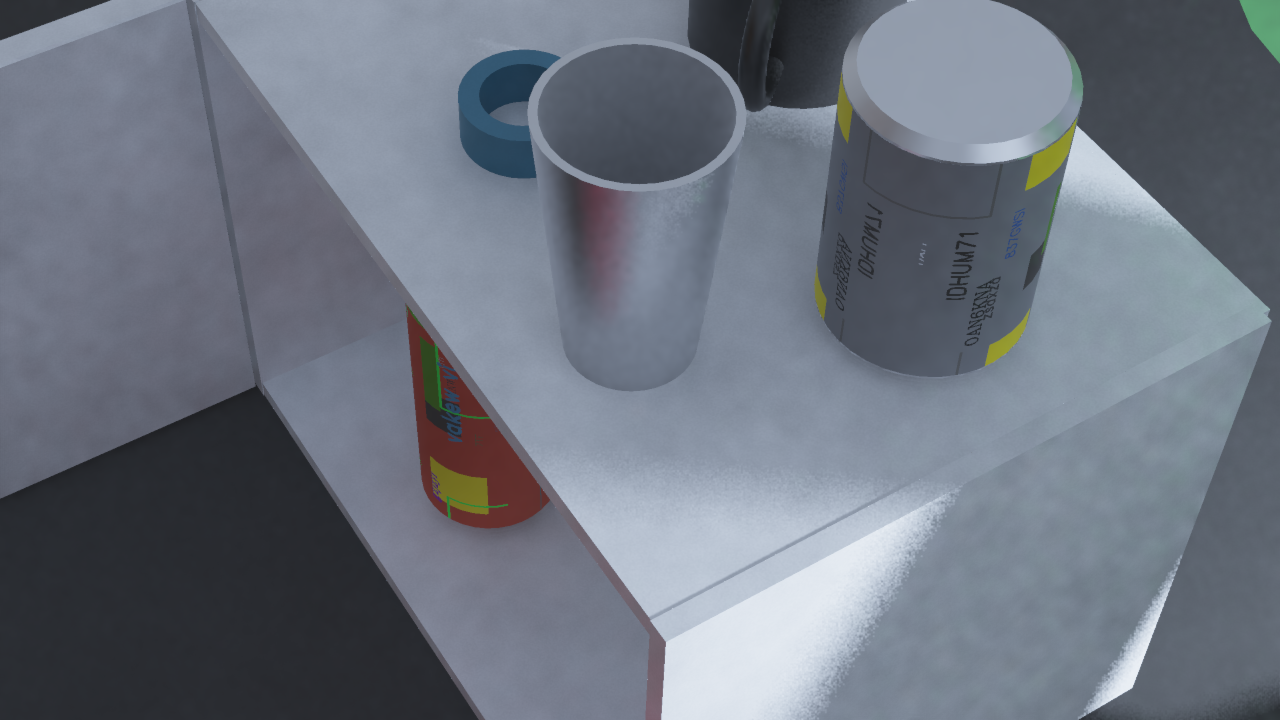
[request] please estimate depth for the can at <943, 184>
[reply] 65.8 cm
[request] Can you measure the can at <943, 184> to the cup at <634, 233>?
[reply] 9.4 cm
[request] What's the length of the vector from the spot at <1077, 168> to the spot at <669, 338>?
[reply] 18.6 cm
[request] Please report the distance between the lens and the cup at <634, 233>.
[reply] 65.6 cm
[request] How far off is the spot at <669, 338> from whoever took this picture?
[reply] 70.8 cm
